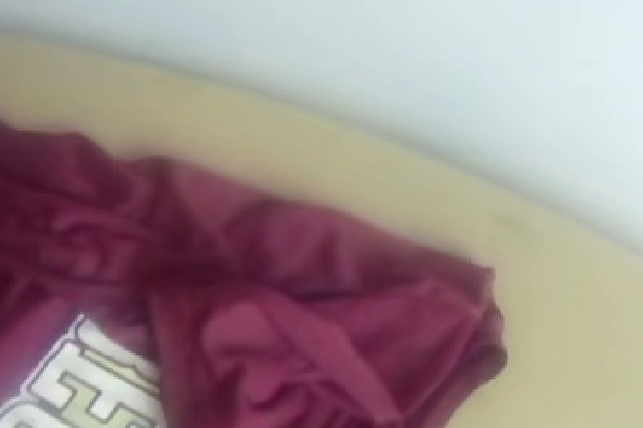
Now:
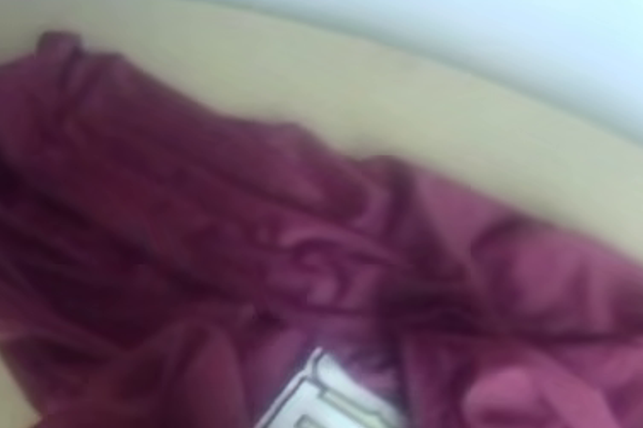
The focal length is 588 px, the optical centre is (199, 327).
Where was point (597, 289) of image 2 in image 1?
[345, 253]
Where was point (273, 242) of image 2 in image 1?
[47, 228]
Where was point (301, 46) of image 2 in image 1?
[94, 73]
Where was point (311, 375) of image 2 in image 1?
[73, 338]
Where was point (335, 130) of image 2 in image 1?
[113, 138]
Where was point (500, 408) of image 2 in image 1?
[237, 343]
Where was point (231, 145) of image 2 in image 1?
[18, 152]
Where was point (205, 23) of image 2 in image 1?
[14, 54]
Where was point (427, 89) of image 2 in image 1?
[202, 105]
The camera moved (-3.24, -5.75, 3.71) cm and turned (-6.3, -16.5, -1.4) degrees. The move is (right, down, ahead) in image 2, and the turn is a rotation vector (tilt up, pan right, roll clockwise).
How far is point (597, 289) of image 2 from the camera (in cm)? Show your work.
Match in image 1: (345, 253)
Lens distortion: too large to triangulate
Estimated depth: about 26.9 cm
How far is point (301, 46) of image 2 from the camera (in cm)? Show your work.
Match in image 1: (94, 73)
Lens distortion: too large to triangulate
Estimated depth: about 43.8 cm
